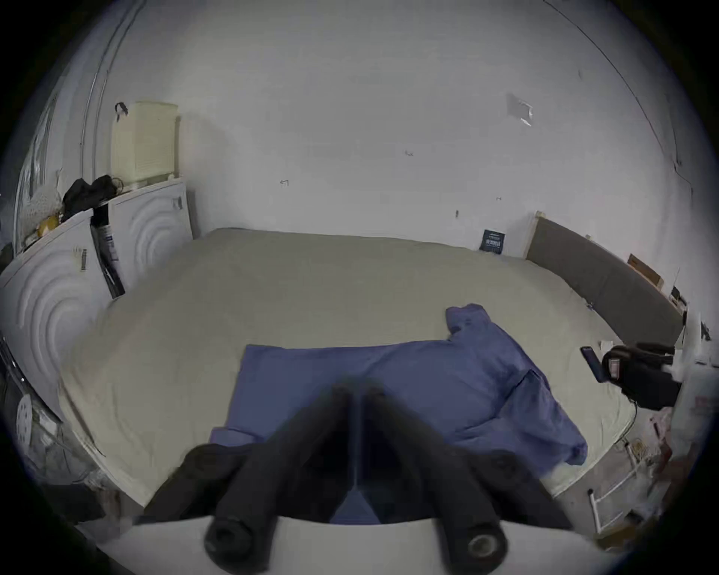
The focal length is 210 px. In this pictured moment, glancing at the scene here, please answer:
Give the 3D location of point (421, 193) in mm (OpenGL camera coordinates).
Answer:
(333, 513, -1050)

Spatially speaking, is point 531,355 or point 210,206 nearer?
point 531,355

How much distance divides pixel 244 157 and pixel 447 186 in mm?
1130

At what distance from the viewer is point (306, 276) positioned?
0.653 m

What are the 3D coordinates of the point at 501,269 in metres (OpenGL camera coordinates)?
(0.700, 0.092, -0.901)

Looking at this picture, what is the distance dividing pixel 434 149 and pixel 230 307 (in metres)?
1.150

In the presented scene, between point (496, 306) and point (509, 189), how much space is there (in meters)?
0.916

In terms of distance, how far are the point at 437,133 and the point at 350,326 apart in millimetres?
1074

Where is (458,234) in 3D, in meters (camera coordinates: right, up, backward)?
(0.593, 0.327, -1.169)

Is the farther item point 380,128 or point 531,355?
point 380,128

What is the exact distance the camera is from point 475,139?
2.865 ft

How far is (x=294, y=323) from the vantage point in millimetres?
462

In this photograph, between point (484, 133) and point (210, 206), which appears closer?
point (484, 133)

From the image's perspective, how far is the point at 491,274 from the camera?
0.830 metres

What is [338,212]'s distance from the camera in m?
1.094

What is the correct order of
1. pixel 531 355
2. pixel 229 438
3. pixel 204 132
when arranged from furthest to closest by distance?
pixel 204 132 > pixel 531 355 > pixel 229 438

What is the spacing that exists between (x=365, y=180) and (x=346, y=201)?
5.78 inches

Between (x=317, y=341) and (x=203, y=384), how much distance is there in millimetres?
244

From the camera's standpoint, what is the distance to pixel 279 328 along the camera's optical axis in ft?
1.447

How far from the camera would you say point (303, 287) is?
597 millimetres

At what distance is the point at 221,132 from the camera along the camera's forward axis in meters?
0.809

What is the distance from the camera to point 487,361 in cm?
38.0

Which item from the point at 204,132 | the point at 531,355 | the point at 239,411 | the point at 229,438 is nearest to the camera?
the point at 229,438
